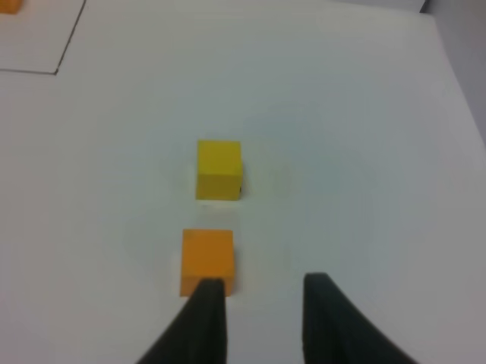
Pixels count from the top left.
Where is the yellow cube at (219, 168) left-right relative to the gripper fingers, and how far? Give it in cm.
Probably 1.6 cm left.

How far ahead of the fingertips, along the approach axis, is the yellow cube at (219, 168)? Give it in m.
Still 0.280 m.

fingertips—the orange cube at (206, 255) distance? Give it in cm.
23.8 cm away.

